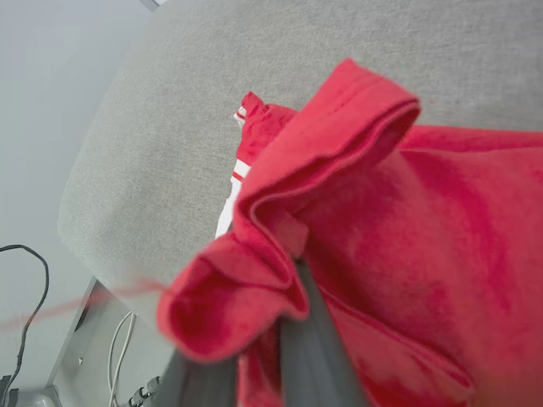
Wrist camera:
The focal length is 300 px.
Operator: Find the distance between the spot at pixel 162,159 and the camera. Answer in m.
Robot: 0.317 meters
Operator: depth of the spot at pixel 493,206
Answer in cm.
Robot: 12.2 centimeters
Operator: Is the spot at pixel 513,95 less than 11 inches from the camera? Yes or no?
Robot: Yes
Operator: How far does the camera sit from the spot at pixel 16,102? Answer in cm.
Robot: 72.2 centimeters
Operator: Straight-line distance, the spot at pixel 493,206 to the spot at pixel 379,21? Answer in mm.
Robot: 158 millimeters
